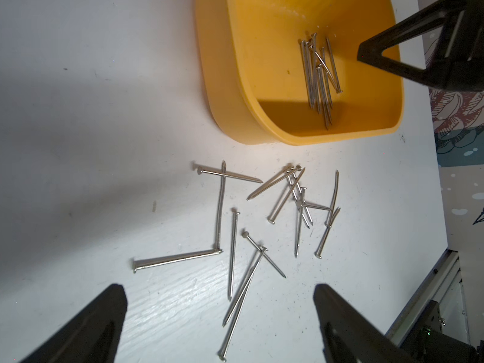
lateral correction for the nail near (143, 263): Left.
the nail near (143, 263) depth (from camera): 6 inches.
